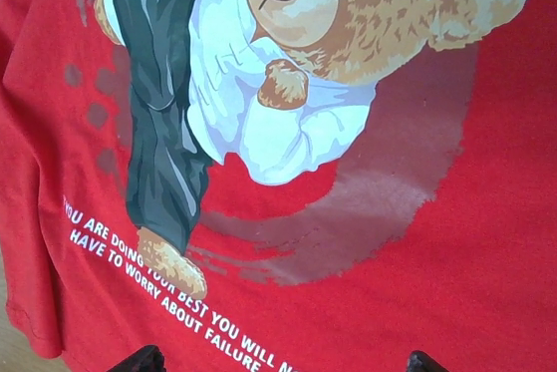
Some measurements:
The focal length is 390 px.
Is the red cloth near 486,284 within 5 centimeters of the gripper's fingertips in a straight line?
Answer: No
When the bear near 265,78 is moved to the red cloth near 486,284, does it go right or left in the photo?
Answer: Right
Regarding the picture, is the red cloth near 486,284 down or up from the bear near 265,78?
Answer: Down
